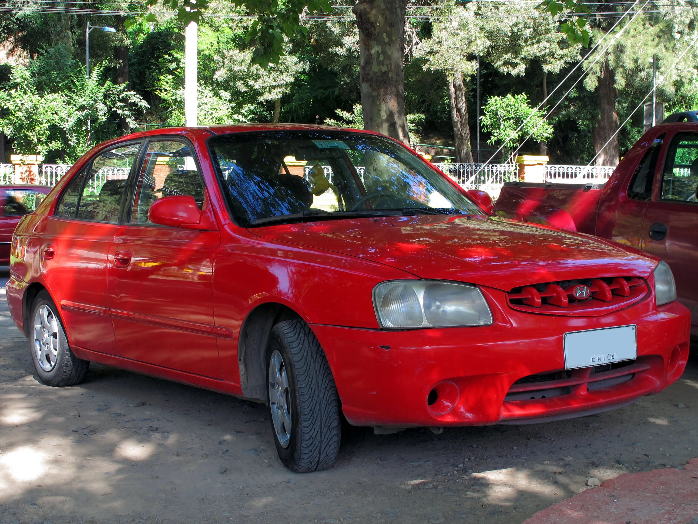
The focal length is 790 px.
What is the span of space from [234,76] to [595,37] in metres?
16.3

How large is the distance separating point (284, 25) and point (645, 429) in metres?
7.79

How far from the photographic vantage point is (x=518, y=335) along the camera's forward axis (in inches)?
125

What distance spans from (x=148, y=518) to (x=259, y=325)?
1050mm

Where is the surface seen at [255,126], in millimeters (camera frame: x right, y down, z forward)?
(-555, -807, 4715)

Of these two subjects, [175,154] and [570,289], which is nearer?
[570,289]

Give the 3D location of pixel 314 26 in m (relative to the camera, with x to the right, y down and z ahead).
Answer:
(-1.47, -10.12, 34.03)

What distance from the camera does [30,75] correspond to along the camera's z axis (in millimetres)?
29578

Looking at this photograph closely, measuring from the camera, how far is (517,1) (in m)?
31.8

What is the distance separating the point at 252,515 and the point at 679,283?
10.8 ft

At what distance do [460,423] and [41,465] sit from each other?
2.05 metres

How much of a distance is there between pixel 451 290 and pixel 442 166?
25256mm

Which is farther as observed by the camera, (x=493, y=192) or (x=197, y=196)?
(x=493, y=192)

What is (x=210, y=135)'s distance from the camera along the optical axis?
4484 mm

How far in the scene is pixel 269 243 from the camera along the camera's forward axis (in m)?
3.71

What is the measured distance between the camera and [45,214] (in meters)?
5.57

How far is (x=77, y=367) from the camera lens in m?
5.32

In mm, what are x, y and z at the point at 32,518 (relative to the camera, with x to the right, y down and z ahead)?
(-1273, 1034, 3189)

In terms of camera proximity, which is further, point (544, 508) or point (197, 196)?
point (197, 196)

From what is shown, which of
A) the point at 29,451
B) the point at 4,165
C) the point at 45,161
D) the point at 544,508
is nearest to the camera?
the point at 544,508

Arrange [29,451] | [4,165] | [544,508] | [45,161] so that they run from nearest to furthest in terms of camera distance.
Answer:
[544,508] < [29,451] < [4,165] < [45,161]

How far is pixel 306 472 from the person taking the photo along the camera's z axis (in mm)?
3611

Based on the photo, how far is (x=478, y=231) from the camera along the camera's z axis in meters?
3.90
